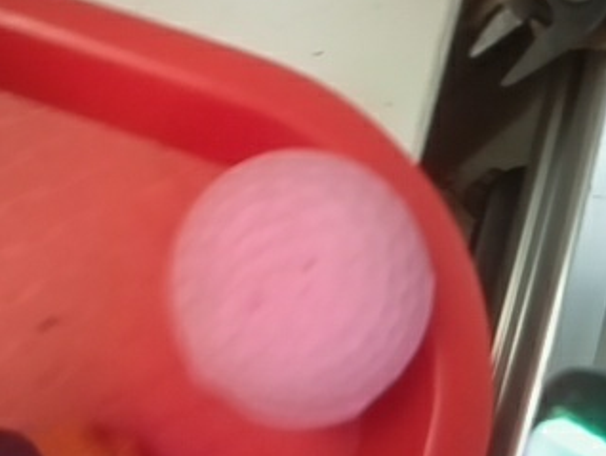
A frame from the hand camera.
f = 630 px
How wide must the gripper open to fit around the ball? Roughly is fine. Approx. 0.04 meters.
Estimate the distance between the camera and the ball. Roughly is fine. Approx. 0.09 meters.
